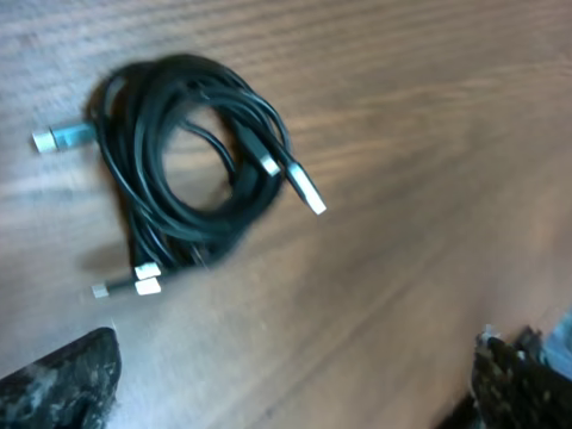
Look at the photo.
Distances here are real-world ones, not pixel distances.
Can you measure the spot at (x=97, y=274) to the spot at (x=390, y=390)?
Roughly 0.290 m
How far is the spot at (x=97, y=274) from me, looking through this camera?
Roughly 0.202 m
The spot at (x=485, y=49) or the spot at (x=155, y=256), farther from camera?
The spot at (x=485, y=49)
Looking at this photo, what's the depth of the spot at (x=366, y=334)?
Roughly 0.334 m
Let me check the distance from the spot at (x=485, y=49) to the spot at (x=31, y=412).
Roughly 0.457 m
I'd like the distance from the camera to the spot at (x=422, y=228).
Roughly 0.362 m
Give the depth of the spot at (x=31, y=412) relative to the camera.
Roughly 0.067 m
What distance separates the spot at (x=390, y=390) from the camera?
Roughly 0.365 m
